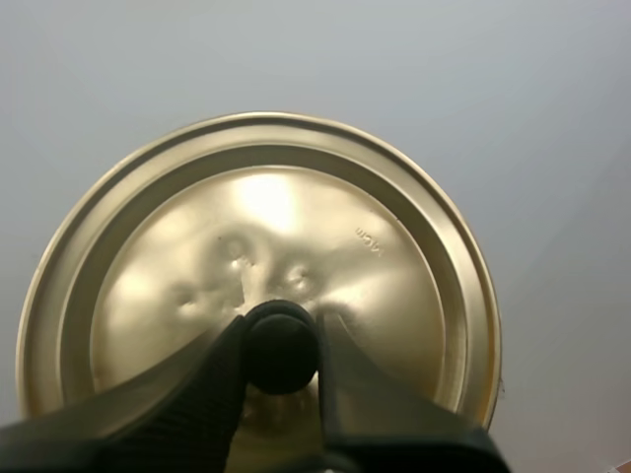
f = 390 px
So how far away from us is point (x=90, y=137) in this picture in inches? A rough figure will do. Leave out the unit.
15
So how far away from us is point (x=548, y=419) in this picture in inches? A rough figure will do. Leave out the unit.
21
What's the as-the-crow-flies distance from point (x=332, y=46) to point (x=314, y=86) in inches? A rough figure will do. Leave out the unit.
2
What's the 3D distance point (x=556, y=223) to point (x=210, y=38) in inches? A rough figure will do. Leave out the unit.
18
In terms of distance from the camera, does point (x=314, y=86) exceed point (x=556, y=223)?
no
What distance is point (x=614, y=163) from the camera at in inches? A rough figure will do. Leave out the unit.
18
